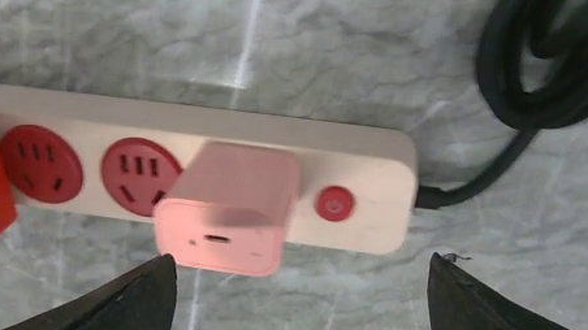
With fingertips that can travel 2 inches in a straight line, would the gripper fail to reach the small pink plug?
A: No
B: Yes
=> A
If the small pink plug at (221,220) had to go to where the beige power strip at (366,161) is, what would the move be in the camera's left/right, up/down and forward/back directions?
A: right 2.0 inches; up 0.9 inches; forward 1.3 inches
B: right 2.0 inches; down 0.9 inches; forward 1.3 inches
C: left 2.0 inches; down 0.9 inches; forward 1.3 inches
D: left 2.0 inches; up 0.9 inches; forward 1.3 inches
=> A
